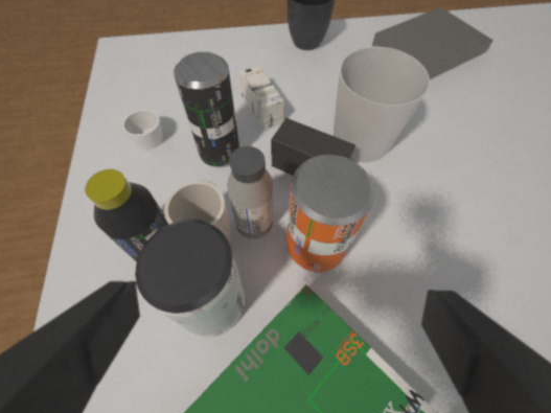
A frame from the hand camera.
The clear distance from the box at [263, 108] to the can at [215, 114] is 4.1 centimetres.
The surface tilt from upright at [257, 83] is 90°.
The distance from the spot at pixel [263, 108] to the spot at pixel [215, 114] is 9.4 centimetres.
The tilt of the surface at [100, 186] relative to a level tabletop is 0°.
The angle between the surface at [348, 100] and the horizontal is 86°.
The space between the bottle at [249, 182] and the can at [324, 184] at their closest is 2.0 centimetres.
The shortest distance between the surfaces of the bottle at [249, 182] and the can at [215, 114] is 6.3 centimetres.
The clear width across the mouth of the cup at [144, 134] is 4.0 centimetres.
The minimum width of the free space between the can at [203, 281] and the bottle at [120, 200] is 3.4 centimetres.
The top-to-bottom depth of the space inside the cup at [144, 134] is 3.0 centimetres.
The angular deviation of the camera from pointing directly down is 28°.
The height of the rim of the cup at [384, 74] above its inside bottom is 10.6 centimetres.
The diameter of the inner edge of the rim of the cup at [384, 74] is 9.3 centimetres.
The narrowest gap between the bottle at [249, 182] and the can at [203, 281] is 4.2 centimetres.
